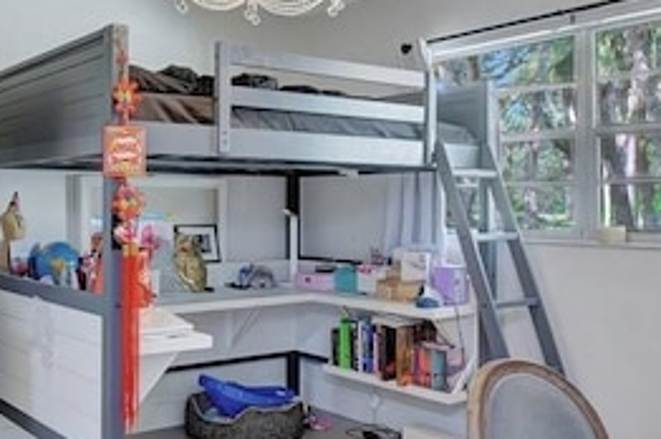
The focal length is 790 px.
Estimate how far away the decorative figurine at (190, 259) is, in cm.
429.3
